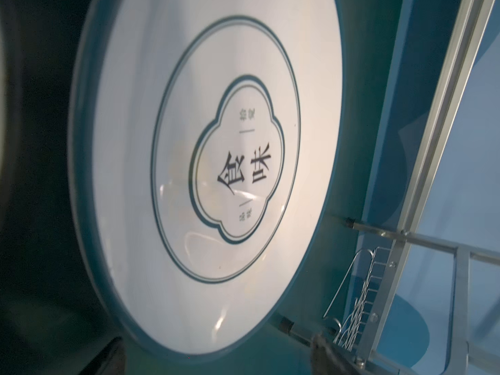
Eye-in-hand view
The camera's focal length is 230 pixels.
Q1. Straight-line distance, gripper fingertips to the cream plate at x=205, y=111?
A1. 0.09 m

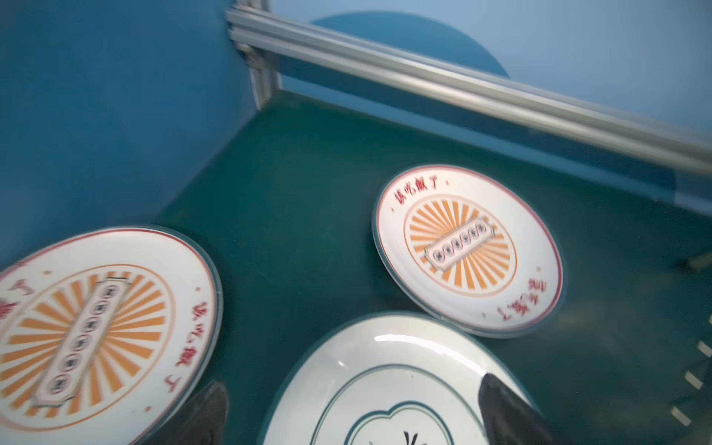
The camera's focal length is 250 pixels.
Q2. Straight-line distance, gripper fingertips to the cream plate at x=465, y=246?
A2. 0.22 m

